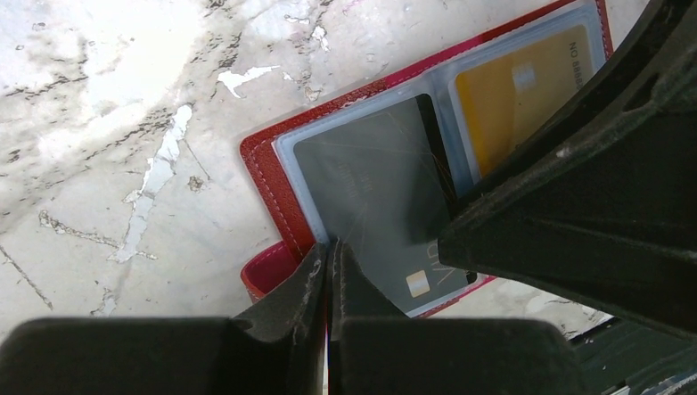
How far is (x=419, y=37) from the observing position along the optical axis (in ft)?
0.482

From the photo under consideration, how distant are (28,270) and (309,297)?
4.25 inches

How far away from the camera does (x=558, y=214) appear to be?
112 mm

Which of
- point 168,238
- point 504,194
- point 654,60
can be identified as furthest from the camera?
point 168,238

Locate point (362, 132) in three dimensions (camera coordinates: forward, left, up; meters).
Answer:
(0.145, -0.005, 0.024)

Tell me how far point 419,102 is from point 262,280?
0.300ft

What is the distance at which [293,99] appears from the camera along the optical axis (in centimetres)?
14.0

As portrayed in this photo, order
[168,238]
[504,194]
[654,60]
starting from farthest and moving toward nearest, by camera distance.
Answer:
[168,238]
[504,194]
[654,60]

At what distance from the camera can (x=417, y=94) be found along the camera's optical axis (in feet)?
0.480

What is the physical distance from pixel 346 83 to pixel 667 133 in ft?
0.319

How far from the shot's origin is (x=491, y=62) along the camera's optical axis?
14.6 centimetres

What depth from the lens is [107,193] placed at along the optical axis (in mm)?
132

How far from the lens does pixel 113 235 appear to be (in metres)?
0.135

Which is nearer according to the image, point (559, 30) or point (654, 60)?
point (654, 60)

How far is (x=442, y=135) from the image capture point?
151mm

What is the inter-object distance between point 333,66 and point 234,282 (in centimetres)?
9.0

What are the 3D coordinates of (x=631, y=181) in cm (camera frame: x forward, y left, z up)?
(9.8, -7.3, 0.4)

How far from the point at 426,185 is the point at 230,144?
0.251 feet

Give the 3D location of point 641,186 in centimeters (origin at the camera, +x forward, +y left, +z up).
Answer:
(9.8, -7.5, 0.3)

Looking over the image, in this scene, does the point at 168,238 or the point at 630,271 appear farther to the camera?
the point at 168,238

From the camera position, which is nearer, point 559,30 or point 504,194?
point 504,194

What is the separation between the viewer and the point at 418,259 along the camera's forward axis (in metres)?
0.161

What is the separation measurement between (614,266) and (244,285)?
0.126 metres
